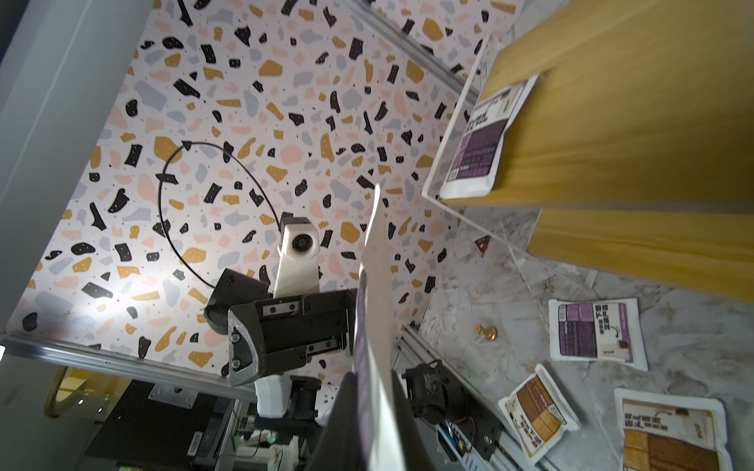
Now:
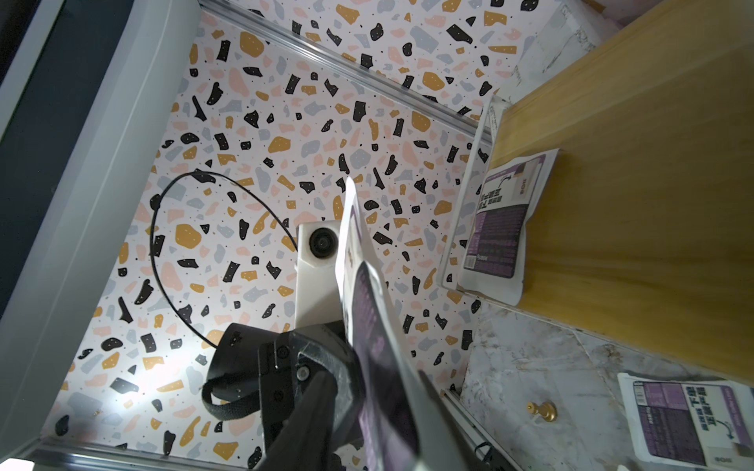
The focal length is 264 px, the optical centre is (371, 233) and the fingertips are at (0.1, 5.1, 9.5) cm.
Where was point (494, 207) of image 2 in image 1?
[479, 127]
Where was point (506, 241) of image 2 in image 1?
[487, 149]
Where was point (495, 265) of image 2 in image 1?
[475, 170]
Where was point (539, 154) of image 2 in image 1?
[523, 80]
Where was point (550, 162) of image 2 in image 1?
[531, 84]
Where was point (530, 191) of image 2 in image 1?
[511, 108]
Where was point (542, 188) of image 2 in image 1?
[521, 104]
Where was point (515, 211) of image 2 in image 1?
[497, 126]
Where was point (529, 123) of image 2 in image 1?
[518, 59]
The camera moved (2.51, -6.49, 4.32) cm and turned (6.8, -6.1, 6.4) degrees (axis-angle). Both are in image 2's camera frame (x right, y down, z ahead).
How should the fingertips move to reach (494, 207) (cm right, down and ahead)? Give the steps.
Same point in image 1: (479, 127)
Lens distortion: small, but non-square pixels can throw off triangulation
Depth ≈ 23.6 cm
Right of the camera = (x - centre x) * depth / focal length = (494 - 371) * 23.6 / 264 = 11.0 cm
Down from the camera = (y - centre y) * depth / focal length = (207 - 233) * 23.6 / 264 = -2.3 cm
From the fingertips = (right, down, depth) - fingertips = (11.0, -2.3, 23.6) - (0.1, 5.1, 9.5) = (10.9, -7.4, 14.1) cm
Between the fingers? no
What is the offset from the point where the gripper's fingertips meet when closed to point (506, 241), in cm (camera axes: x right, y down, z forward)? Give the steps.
Same point in image 1: (487, 149)
Lens distortion: small, but non-square pixels can throw off triangulation
Depth ≈ 20.5 cm
Right of the camera = (x - centre x) * depth / focal length = (506 - 371) * 20.5 / 264 = 10.5 cm
Down from the camera = (y - centre y) * depth / focal length = (241 - 233) * 20.5 / 264 = 0.6 cm
From the fingertips = (right, down, depth) - fingertips = (10.5, 0.6, 20.5) - (0.1, 5.1, 9.5) = (10.4, -4.5, 11.0) cm
Between the fingers? no
